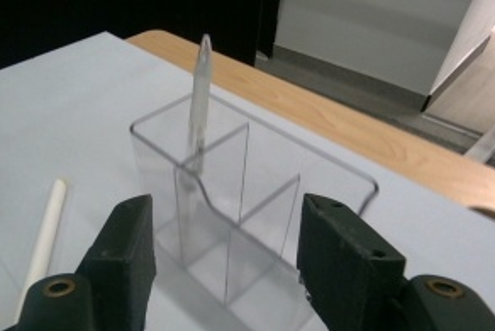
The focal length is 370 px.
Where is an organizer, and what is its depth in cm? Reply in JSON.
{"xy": [258, 179], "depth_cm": 24.2}
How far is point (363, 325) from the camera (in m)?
0.074
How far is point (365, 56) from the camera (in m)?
1.597
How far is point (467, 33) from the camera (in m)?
1.447
